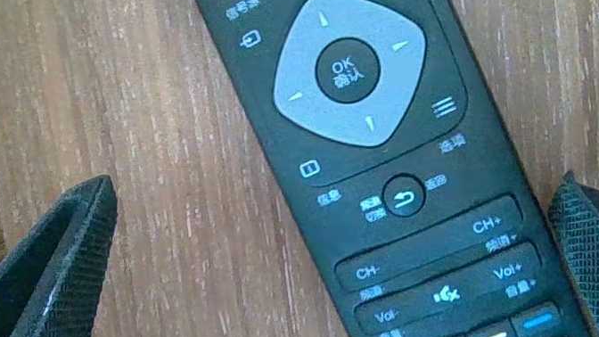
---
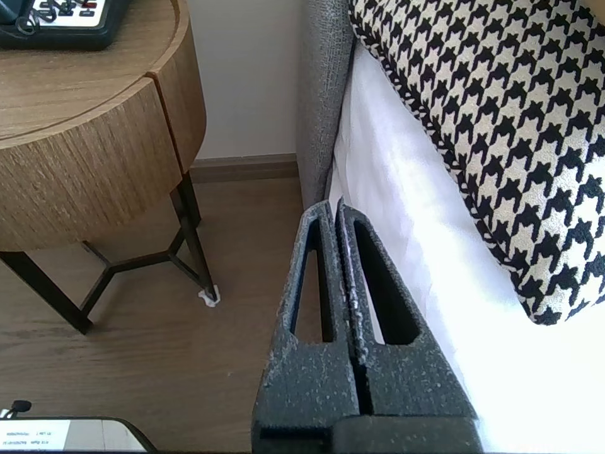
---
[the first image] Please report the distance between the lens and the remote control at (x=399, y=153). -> Approximately 0.126 m.
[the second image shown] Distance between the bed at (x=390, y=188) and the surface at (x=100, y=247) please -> Approximately 0.809 m.
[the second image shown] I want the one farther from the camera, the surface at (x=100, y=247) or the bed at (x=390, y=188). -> The surface at (x=100, y=247).
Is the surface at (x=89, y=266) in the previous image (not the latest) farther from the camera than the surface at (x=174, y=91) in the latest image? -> No.
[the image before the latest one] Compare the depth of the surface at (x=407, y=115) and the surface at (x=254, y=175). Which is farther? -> The surface at (x=254, y=175).
